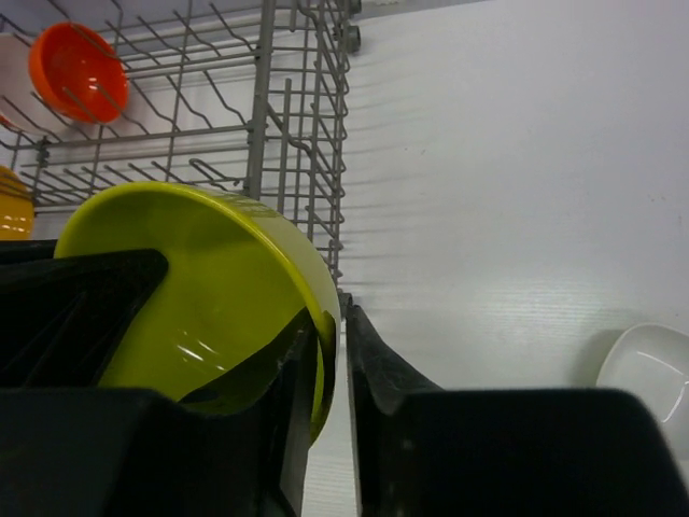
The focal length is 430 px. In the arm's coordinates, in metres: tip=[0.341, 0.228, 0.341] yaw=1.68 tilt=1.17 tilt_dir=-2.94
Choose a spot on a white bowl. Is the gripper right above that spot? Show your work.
White bowl: pixel (647, 363)
Where the gripper would land: (331, 316)
Error right in the image ≈ 0.218 m
Error up in the image ≈ -0.007 m
Image right, in the arm's axes = (cos(yaw), sin(yaw)) = (cos(1.68), sin(1.68)) = (-0.109, 0.994)
Image up, in the arm's axes = (-sin(yaw), cos(yaw)) = (-0.994, -0.109)
Move = error right × image right + error up × image up = 0.218 × (-0.109, 0.994) + (-0.007) × (-0.994, -0.109) = (-0.017, 0.217) m
New position = tip + move = (0.341, 0.228) + (-0.017, 0.217) = (0.324, 0.445) m
Distance to move = √((-0.017)² + 0.217²) = 0.218 m
Lined up (within 0.02 m)? 0.218 ≥ 0.02, so no
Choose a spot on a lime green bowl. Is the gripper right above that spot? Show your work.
Lime green bowl: pixel (244, 271)
Where the gripper would land: (331, 316)
Error right in the image ≈ -0.045 m
Error up in the image ≈ 0.025 m
Image right, in the arm's axes = (cos(yaw), sin(yaw)) = (cos(1.68), sin(1.68)) = (-0.109, 0.994)
Image up, in the arm's axes = (-sin(yaw), cos(yaw)) = (-0.994, -0.109)
Move = error right × image right + error up × image up = -0.045 × (-0.109, 0.994) + 0.025 × (-0.994, -0.109) = (-0.020, -0.047) m
New position = tip + move = (0.341, 0.228) + (-0.020, -0.047) = (0.321, 0.181) m
Distance to move = √((-0.020)² + (-0.047)²) = 0.051 m
Lined up (within 0.02 m)? 0.051 ≥ 0.02, so no
